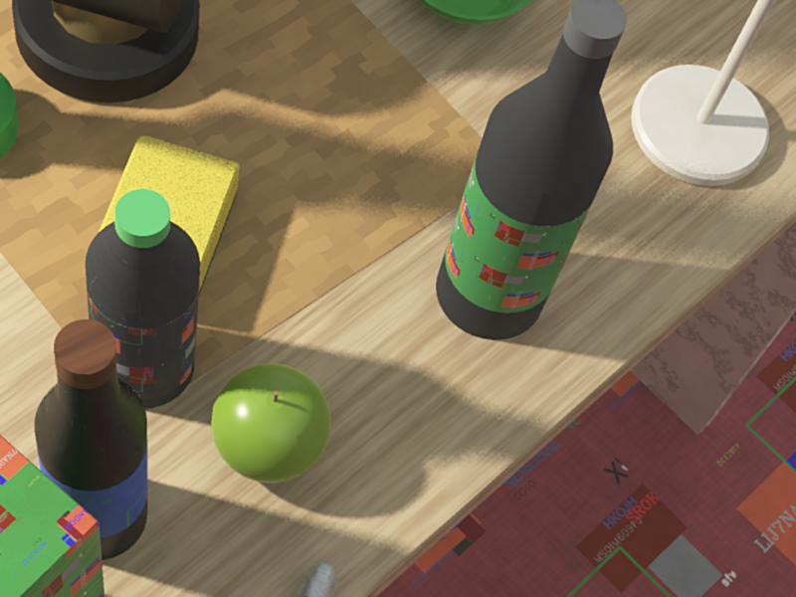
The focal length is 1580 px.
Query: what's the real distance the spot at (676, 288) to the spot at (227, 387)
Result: around 336 millimetres
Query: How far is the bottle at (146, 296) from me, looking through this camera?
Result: around 889 millimetres
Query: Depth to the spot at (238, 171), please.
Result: around 1064 millimetres
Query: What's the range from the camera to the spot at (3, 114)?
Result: around 1057 millimetres
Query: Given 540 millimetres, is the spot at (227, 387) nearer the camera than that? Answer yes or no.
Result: no
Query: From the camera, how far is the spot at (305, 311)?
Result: around 1059 millimetres
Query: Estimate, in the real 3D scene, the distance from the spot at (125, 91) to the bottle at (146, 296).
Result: around 261 millimetres
